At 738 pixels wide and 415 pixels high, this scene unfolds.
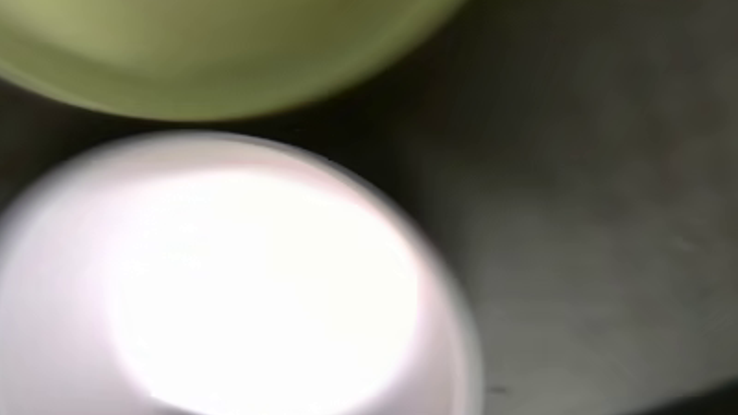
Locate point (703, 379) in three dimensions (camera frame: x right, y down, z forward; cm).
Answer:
(10.9, 5.6, 17.9)

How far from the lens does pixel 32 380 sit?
0.617ft

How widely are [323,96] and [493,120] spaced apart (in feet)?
0.166

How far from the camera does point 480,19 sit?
0.572 ft

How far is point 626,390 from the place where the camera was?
0.601 feet

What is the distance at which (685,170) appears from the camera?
0.565 feet

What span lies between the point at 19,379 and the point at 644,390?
0.632ft

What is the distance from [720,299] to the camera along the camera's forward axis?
17.6 centimetres

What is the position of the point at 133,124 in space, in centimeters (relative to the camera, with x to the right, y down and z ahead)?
(-6.9, -2.4, 19.1)

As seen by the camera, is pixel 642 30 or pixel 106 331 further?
pixel 106 331

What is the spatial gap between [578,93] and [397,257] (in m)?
0.073

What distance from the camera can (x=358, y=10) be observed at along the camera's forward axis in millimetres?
178

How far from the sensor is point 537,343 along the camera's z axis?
0.185 metres

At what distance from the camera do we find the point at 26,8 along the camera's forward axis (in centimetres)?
18.9

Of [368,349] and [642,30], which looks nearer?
[642,30]

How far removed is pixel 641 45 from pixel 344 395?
0.141 metres

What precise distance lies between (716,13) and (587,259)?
8.0 cm

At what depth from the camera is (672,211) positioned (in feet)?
0.571

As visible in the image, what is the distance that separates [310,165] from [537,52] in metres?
0.074

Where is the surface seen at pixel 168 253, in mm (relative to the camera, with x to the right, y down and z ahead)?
(-60, 14, 190)
